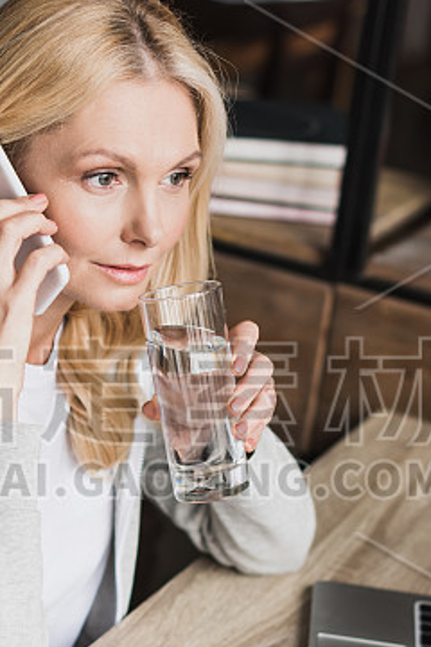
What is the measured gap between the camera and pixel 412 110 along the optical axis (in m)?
6.30

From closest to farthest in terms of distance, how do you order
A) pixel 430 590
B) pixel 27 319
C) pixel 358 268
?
pixel 27 319 → pixel 430 590 → pixel 358 268

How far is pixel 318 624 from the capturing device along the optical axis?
1.50m

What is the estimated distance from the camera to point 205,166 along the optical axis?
1545mm

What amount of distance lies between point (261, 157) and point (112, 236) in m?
0.77

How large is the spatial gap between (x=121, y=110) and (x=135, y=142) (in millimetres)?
30

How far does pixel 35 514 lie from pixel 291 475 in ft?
1.44

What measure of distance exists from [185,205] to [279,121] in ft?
2.53

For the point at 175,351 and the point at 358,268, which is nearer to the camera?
the point at 175,351

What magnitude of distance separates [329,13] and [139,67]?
3.05 m

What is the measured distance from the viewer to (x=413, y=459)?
1.90 m

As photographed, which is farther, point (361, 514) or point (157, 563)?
point (157, 563)

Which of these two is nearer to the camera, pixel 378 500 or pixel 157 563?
pixel 378 500

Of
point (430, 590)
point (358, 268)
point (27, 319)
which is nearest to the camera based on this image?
point (27, 319)

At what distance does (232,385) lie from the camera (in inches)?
55.3

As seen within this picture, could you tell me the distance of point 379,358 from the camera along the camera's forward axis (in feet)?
6.69

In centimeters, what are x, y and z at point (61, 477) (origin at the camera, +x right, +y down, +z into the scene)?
(-15, 15, 155)

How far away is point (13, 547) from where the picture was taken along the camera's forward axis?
124cm

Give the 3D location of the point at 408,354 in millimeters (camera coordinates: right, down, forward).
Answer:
(244, 40, 2024)

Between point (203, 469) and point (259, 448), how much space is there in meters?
0.23

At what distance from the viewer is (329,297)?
6.66 feet

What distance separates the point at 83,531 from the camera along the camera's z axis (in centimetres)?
157

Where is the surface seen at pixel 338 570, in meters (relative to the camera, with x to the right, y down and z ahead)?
(0.13, 0.25, 1.64)
